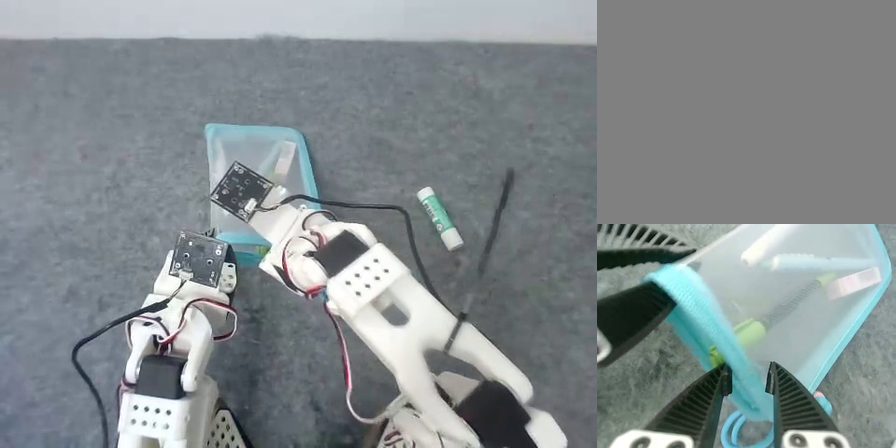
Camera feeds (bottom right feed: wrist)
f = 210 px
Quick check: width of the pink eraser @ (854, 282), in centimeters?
My estimate is 1.8 cm.
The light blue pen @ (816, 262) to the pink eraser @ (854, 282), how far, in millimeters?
roughly 49 mm
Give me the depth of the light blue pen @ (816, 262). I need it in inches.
The camera is 7.9 in from the light blue pen @ (816, 262).
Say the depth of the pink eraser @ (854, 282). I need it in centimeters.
Its depth is about 21.8 cm.
